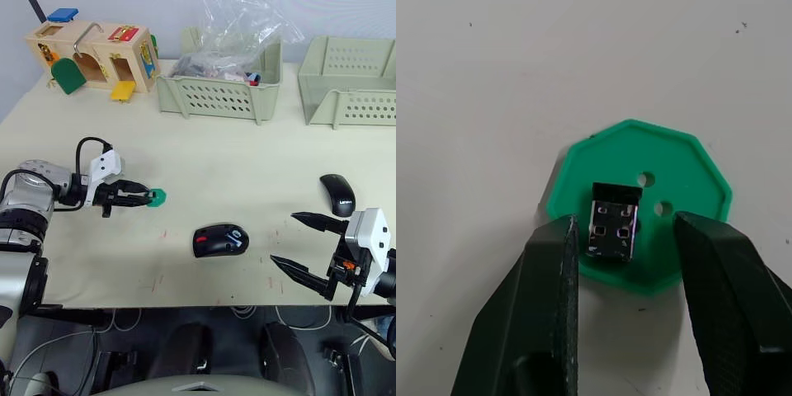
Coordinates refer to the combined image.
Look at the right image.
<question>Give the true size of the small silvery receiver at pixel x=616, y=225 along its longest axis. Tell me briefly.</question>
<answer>It measures roughly 1.9 centimeters.</answer>
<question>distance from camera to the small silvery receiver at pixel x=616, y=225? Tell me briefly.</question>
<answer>Maybe 10.1 centimeters.</answer>
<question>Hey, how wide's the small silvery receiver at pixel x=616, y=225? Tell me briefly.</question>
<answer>Maybe 1.1 centimeters.</answer>
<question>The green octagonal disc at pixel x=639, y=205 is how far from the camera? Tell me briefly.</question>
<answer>Roughly 10.6 centimeters.</answer>
